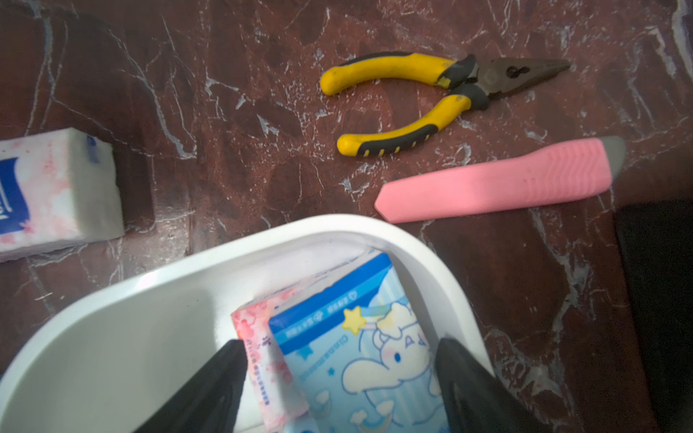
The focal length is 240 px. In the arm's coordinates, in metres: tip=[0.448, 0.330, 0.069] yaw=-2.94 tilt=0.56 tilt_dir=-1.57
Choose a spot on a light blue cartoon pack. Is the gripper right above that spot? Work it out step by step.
Light blue cartoon pack: pixel (350, 337)
Where the gripper would land: (342, 352)
Error right in the image ≈ 0.002 m
Error up in the image ≈ 0.008 m
Image right, in the arm's axes = (cos(yaw), sin(yaw)) = (cos(-2.94), sin(-2.94)) = (-0.980, -0.200)
Image up, in the arm's axes = (-sin(yaw), cos(yaw)) = (0.200, -0.980)
Move = error right × image right + error up × image up = 0.002 × (-0.980, -0.200) + 0.008 × (0.200, -0.980) = (0.000, -0.008) m
New position = tip + move = (0.448, 0.330) + (0.000, -0.008) = (0.448, 0.322) m
Length of the move = √(0.000² + (-0.008)²) = 0.008 m
Lined up (within 0.02 m)? 0.008 < 0.02, so yes
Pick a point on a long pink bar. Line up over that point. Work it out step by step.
Long pink bar: pixel (561, 173)
Where the gripper would land: (342, 352)
Error right in the image ≈ 0.134 m
Error up in the image ≈ 0.078 m
Image right, in the arm's axes = (cos(yaw), sin(yaw)) = (cos(-2.94), sin(-2.94)) = (-0.980, -0.200)
Image up, in the arm's axes = (-sin(yaw), cos(yaw)) = (0.200, -0.980)
Move = error right × image right + error up × image up = 0.134 × (-0.980, -0.200) + 0.078 × (0.200, -0.980) = (-0.116, -0.103) m
New position = tip + move = (0.448, 0.330) + (-0.116, -0.103) = (0.332, 0.227) m
Length of the move = √((-0.116)² + (-0.103)²) = 0.155 m
Already lined up (within 0.02 m)? 0.155 ≥ 0.02, so no
